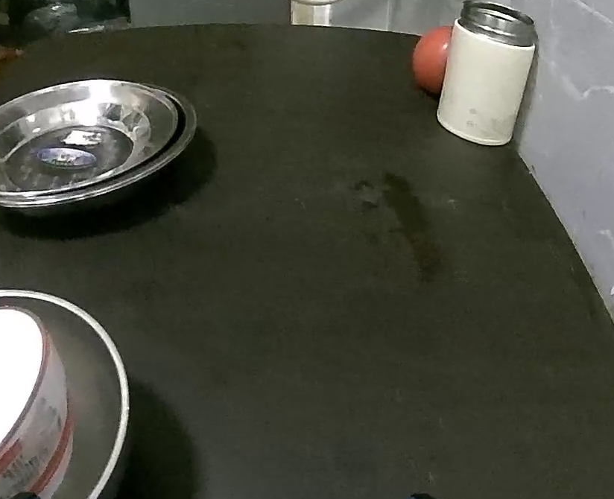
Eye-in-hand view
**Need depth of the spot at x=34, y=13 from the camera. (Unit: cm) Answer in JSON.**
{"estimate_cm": 149.0}

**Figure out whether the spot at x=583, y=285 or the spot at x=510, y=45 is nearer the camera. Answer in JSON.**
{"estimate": "spot at x=583, y=285"}

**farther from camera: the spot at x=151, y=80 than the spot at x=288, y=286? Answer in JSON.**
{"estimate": true}

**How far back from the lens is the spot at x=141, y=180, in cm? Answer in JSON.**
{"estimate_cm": 31.3}

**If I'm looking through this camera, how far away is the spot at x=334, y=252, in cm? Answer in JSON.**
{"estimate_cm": 31.3}

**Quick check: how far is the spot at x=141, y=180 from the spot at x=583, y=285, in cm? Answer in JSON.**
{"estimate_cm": 27.4}

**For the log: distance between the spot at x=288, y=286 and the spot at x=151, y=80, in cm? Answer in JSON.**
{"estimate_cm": 29.3}

